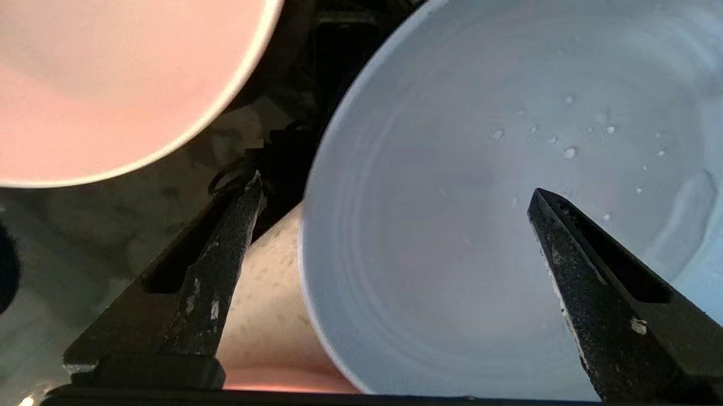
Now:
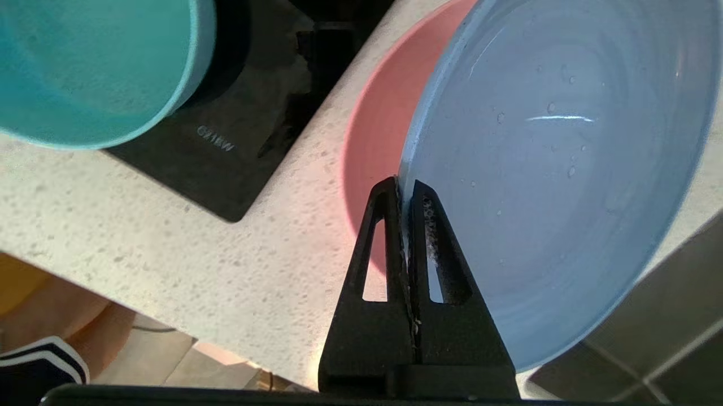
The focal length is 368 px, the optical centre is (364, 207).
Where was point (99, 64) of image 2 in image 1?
out of view
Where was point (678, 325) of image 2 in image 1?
out of view
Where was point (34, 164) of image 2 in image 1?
out of view
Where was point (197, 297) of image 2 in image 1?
out of view
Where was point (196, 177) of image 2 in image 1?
out of view
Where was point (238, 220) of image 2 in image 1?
out of view
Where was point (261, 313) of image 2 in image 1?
out of view
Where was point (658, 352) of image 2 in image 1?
out of view
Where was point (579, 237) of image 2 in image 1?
out of view
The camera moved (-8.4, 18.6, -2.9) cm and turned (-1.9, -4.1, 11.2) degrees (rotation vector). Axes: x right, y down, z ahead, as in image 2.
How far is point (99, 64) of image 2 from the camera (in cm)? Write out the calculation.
In image 1: out of view, so can't triangulate
Depth by eye ~ 18.7 cm
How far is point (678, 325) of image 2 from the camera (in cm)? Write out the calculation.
In image 1: out of view, so can't triangulate
Depth by eye ~ 65.0 cm
